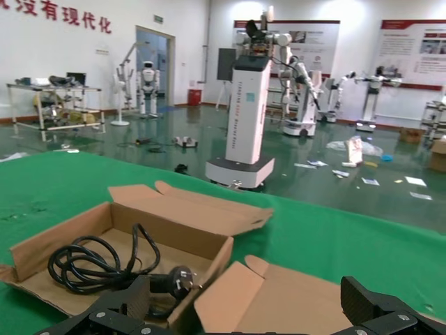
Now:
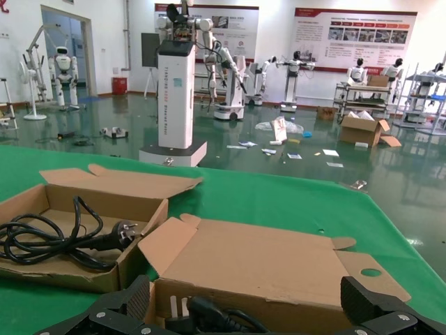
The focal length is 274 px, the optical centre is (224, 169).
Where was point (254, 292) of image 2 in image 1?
out of view
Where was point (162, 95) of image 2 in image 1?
[233, 109]
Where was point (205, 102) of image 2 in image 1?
[275, 116]
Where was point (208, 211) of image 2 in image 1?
[277, 254]
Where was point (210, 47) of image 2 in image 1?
[286, 62]
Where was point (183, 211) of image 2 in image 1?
[249, 250]
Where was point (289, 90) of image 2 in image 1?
[368, 108]
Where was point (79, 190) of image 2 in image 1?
[141, 213]
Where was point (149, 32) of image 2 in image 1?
[226, 47]
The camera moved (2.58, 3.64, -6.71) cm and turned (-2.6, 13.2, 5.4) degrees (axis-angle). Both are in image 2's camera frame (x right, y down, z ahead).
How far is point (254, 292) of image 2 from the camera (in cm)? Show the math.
In image 1: out of view, so can't triangulate
Estimated depth: about 29.3 cm
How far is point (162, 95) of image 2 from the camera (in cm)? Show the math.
In image 1: (233, 109)
Lens distortion: small
Corrected for the turn = (233, 109) rotated by (2.6, -13.2, -5.4) degrees = (162, 97)
Parallax in y = 97 - 95 = 2 px, too small to triangulate
Estimated depth: about 248.4 cm
